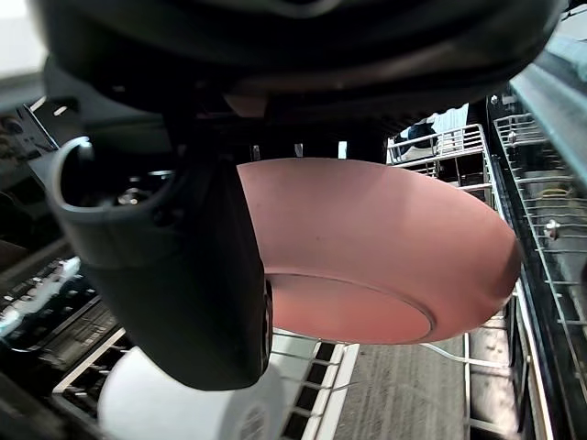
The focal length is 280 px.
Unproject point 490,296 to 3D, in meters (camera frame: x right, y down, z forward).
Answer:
(0.080, 0.031, 0.114)

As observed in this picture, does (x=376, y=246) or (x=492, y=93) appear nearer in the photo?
(x=492, y=93)

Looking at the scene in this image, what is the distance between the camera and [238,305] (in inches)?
2.73

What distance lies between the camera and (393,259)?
0.322 ft

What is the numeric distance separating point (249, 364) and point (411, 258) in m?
0.065

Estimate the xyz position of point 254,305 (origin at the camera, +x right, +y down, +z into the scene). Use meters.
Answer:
(-0.012, 0.023, 0.077)

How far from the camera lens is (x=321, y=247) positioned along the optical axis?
96 mm

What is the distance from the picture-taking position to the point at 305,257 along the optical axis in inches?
3.85

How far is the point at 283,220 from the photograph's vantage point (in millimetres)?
97

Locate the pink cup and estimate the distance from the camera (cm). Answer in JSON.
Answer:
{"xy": [368, 239], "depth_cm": 9.6}

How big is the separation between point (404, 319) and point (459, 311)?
0.046 metres

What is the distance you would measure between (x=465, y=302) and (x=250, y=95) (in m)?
0.110

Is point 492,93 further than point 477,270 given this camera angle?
No

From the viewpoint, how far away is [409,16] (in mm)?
43

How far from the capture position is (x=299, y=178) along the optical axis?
0.100m

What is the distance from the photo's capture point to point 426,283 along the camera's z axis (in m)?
0.103

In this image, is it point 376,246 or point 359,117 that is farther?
point 376,246
